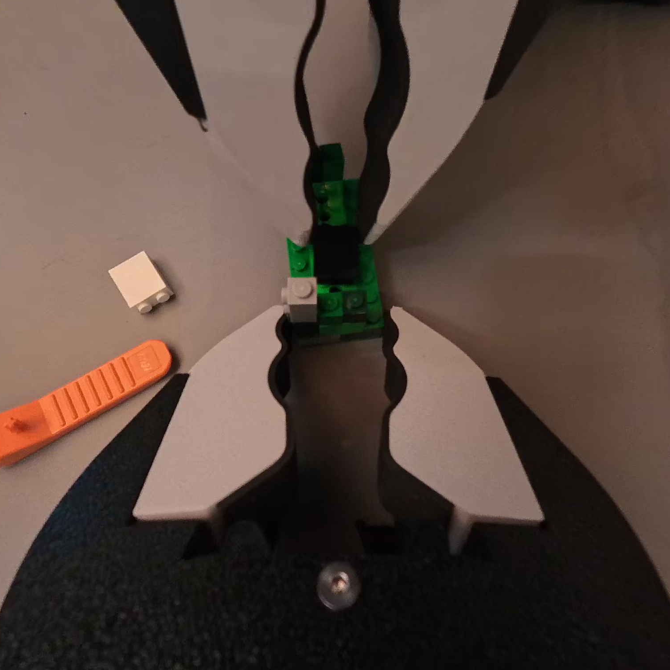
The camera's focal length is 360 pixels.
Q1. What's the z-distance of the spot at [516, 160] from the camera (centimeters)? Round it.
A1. Approximately 17 centimeters

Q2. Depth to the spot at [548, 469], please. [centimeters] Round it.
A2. Approximately 7 centimeters

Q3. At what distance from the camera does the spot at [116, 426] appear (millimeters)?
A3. Approximately 135 millimeters

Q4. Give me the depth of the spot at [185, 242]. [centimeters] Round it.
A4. Approximately 16 centimeters

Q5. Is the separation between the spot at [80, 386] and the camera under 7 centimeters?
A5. No

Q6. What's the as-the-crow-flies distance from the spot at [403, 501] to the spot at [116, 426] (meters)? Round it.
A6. Approximately 0.12 meters

